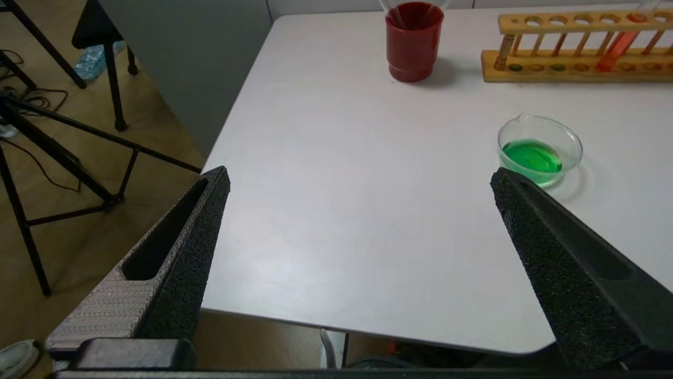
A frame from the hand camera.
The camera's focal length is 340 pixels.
Q: Looking at this photo, what's the depth of the point at (636, 32)? Answer in mm. Return JSON.
A: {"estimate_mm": 431}
Q: Can you tell me whether the point at (136, 289) or the point at (324, 311) is closer to the camera? Return JSON.
A: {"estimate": "point at (136, 289)"}
Q: Let me check the distance from the point at (324, 311) to the point at (201, 132). Answer in mm. Return JSON.
A: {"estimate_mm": 963}
